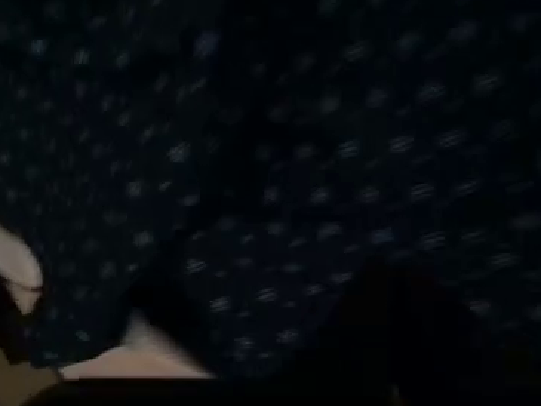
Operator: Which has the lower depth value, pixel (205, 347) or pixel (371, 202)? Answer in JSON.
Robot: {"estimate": "pixel (371, 202)"}
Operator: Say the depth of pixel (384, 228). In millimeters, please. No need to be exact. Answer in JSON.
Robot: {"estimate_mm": 139}
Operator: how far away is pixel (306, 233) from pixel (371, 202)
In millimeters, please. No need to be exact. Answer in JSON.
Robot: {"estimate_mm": 23}
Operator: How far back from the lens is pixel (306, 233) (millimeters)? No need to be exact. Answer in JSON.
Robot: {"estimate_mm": 148}
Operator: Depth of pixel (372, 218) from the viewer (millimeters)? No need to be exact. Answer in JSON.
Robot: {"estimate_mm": 140}
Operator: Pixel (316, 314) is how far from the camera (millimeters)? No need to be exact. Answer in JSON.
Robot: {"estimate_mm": 152}
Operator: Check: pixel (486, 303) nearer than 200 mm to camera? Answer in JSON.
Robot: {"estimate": true}
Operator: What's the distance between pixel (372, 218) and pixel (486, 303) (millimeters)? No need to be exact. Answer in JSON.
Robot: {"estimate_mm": 41}
